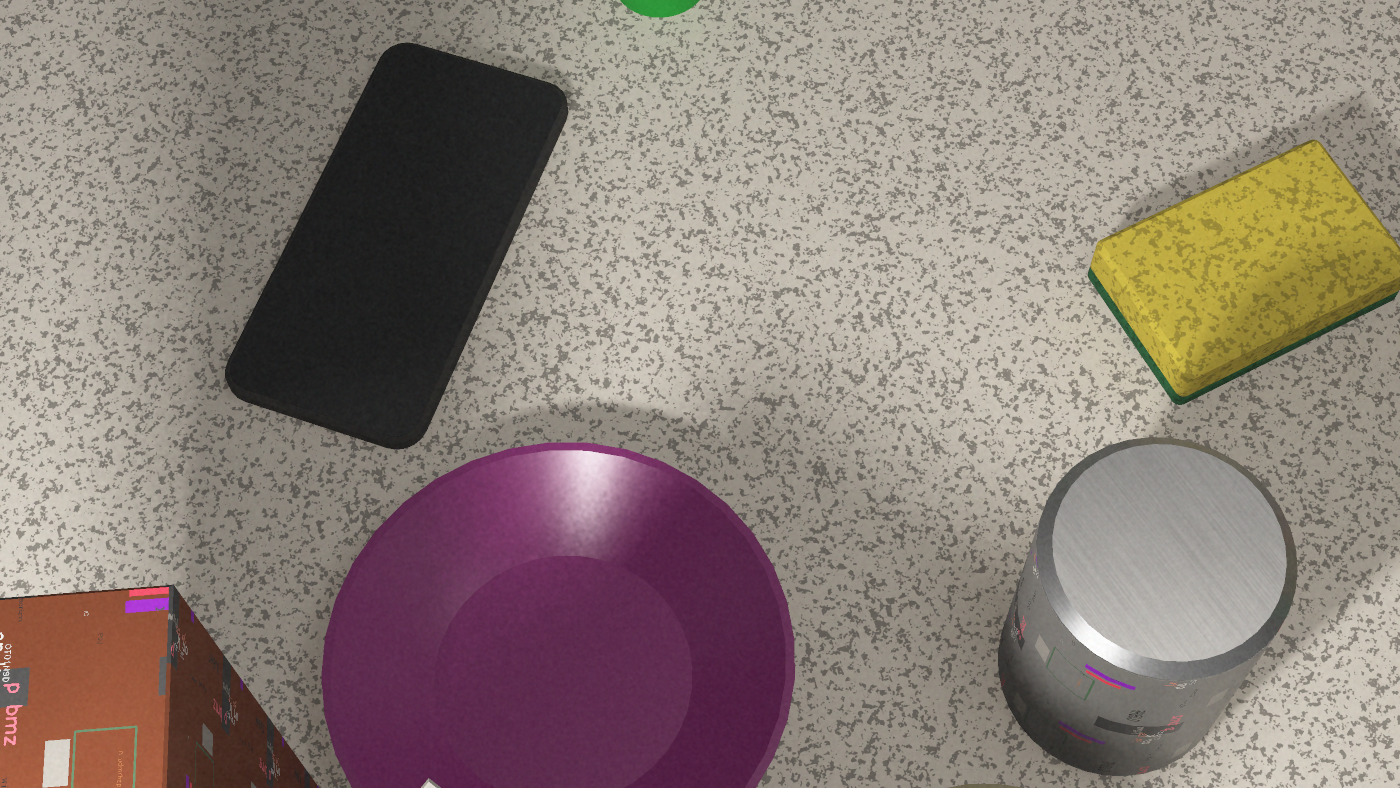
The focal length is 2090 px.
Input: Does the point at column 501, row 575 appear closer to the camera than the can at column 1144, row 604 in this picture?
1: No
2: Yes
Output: 1
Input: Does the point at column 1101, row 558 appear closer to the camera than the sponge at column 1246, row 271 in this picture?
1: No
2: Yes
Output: 2
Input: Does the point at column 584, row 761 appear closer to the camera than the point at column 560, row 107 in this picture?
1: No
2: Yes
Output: 2
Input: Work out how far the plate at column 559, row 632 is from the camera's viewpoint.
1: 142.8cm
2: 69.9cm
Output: 2
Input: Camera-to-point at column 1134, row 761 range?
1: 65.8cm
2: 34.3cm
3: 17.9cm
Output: 1
